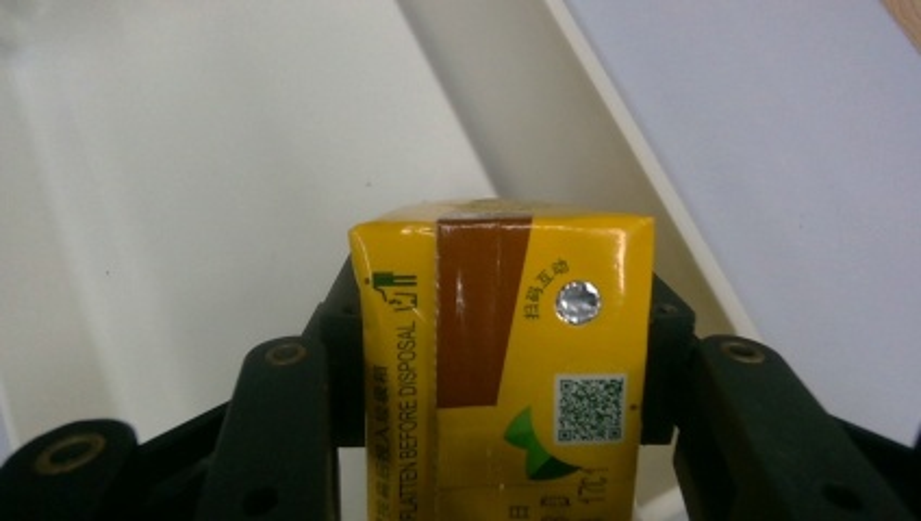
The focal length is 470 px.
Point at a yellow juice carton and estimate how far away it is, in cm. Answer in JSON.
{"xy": [507, 285], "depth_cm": 7.0}
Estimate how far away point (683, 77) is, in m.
0.221
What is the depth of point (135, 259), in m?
0.189
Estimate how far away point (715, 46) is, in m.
0.225
